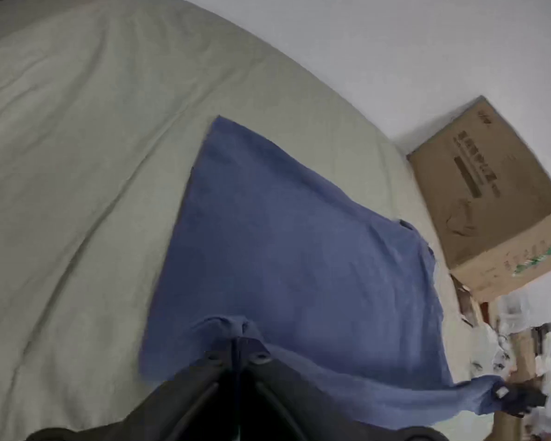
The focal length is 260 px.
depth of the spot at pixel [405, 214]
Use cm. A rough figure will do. 71 cm.
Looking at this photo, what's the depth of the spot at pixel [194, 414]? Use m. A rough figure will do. 0.06 m.
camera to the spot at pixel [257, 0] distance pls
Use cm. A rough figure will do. 67 cm.
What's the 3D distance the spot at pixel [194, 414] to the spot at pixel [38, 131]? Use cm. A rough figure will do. 31 cm.
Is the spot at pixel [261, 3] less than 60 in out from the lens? Yes.
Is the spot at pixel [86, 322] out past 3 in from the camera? Yes.
